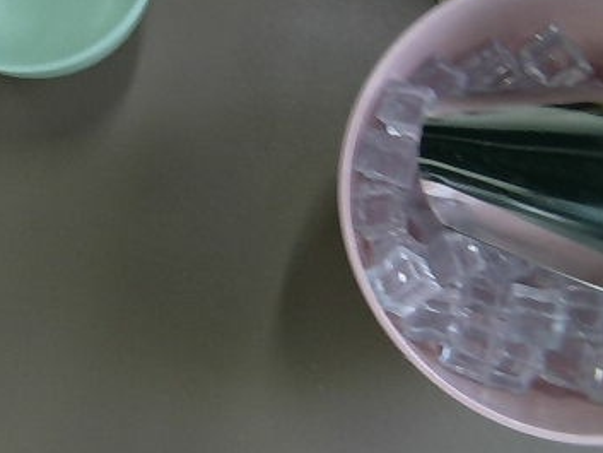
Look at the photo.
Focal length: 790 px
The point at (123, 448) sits 406 millimetres from the camera.
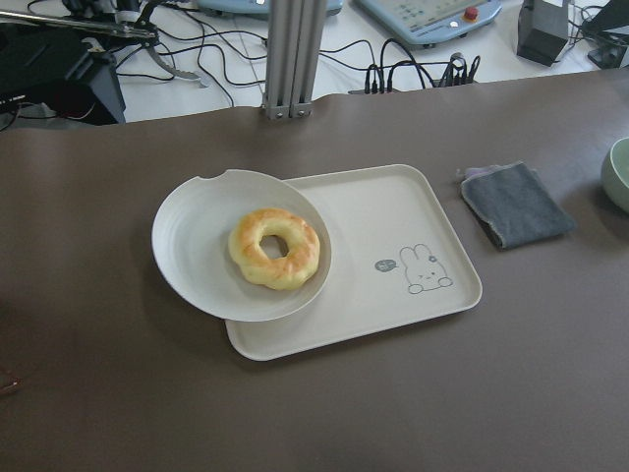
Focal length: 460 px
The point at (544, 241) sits 618 millimetres from the camera.
